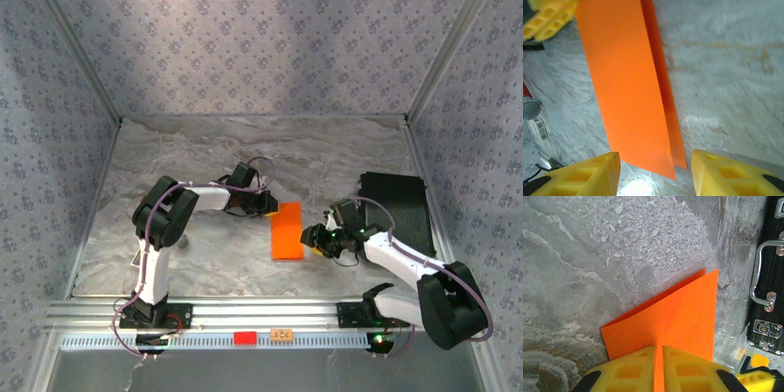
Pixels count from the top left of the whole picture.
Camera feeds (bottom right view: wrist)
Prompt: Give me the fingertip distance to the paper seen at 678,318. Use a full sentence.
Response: Measured at the fingertips, my distance to the paper seen at 678,318 is 3.1 centimetres.

